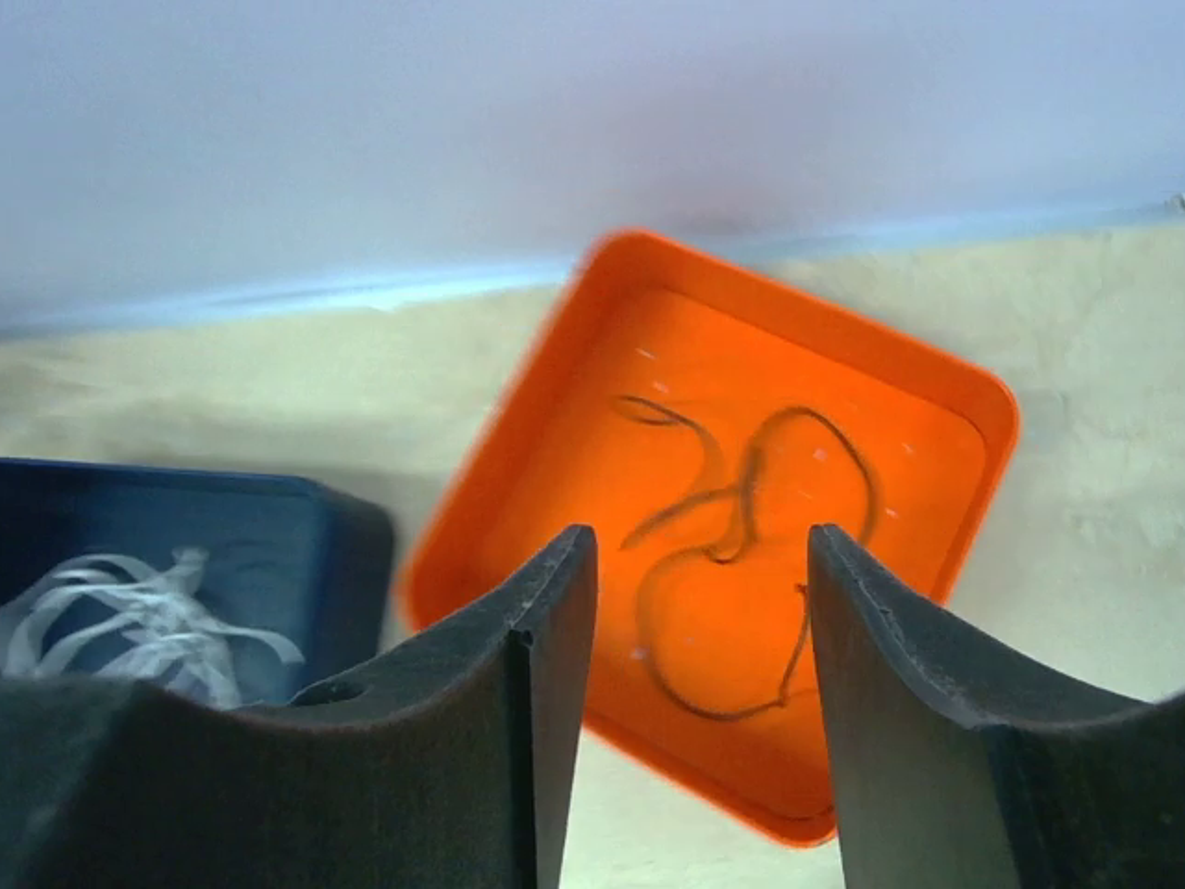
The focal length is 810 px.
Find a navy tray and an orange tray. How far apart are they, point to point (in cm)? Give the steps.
Navy tray: at (293, 538), depth ≈ 36.6 cm
Orange tray: at (680, 332), depth ≈ 37.2 cm
Difference across the image ≈ 20.0 cm
Depth difference = 37.2 - 36.6 = 0.6 cm
Total distance = √(difference across the image² + depth difference²) = √(20.0² + 0.6²) = 20.0 cm
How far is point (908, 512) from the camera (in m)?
0.343
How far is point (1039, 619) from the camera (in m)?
0.330
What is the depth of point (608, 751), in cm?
33.3
